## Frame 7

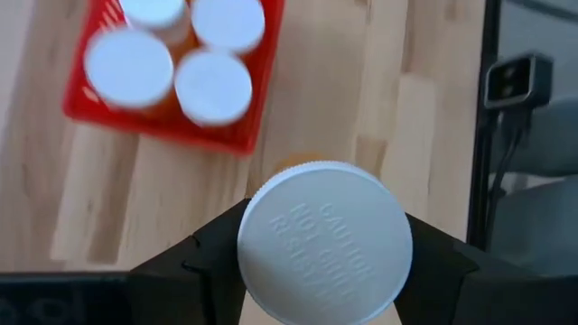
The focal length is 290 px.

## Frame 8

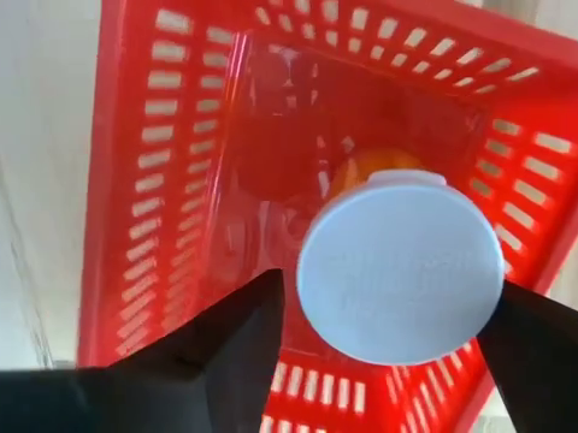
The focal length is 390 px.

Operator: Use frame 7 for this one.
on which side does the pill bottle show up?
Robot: Left
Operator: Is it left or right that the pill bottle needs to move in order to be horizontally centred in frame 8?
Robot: Left
